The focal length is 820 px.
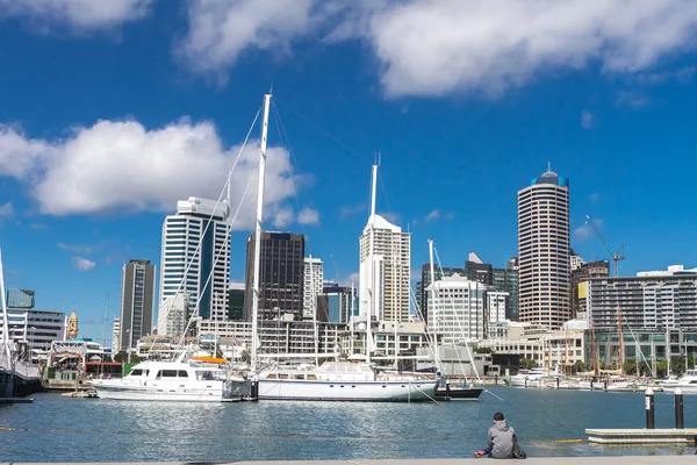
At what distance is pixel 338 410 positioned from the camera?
78.2 m

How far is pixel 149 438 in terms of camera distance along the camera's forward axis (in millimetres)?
48750

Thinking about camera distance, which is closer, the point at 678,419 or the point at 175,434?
the point at 678,419

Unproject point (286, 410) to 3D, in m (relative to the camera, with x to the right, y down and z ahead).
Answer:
(-5.78, 16.57, 75.88)

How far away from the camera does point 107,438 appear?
48094mm

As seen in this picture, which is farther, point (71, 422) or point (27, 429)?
point (71, 422)

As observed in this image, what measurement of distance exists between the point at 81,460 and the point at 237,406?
41305 mm

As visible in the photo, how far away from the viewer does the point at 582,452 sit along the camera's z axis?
124ft

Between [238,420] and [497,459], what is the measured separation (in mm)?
42218

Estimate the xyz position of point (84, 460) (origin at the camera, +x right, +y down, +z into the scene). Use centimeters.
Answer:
(-1255, 1084, 3878)

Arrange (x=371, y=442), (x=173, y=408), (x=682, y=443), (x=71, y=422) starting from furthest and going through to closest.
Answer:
(x=173, y=408)
(x=71, y=422)
(x=371, y=442)
(x=682, y=443)

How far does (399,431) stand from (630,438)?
22.8 metres

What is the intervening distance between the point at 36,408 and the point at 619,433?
55.8 m

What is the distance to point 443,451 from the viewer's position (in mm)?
41688

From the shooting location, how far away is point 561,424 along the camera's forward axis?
230 ft

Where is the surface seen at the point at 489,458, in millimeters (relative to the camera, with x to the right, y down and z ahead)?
(4427, 7086, 25609)

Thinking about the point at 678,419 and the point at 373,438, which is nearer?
the point at 678,419

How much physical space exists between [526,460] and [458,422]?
45.9 metres

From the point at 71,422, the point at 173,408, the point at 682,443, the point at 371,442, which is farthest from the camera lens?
the point at 173,408

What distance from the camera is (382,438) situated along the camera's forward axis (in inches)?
1971

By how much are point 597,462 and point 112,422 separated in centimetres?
4481

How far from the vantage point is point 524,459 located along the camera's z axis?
2452 centimetres

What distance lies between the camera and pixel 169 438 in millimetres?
48844
